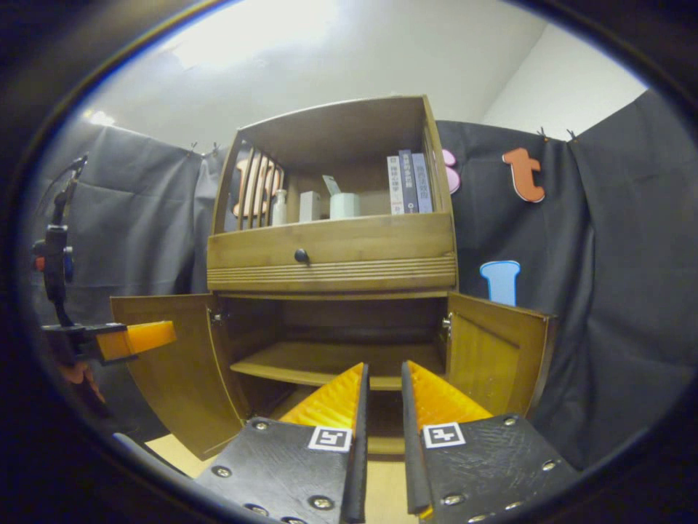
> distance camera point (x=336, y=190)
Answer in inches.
27.6 in
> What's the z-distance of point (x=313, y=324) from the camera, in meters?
0.852 m
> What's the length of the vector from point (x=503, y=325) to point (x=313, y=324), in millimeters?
749 mm
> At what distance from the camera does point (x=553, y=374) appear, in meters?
0.587 m
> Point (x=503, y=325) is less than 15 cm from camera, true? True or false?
false
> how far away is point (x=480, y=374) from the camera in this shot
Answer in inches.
9.3 in
